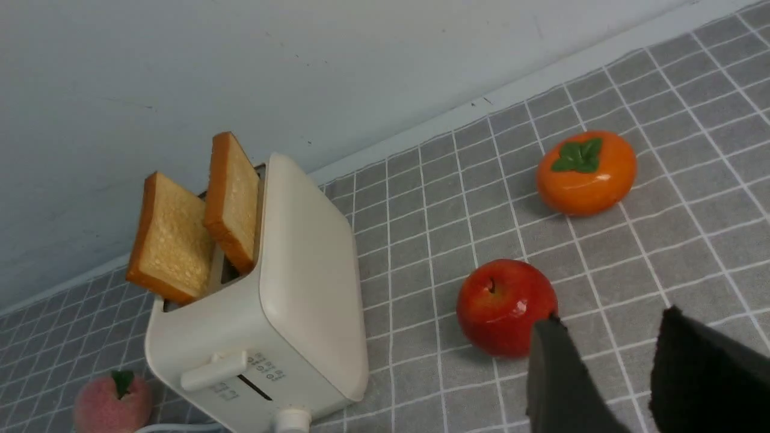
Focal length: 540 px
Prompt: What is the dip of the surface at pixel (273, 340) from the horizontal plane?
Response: 85°

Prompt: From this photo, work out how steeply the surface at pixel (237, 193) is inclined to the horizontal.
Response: 79°

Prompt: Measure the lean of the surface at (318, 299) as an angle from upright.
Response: 1°

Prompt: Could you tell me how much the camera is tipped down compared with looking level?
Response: 39°

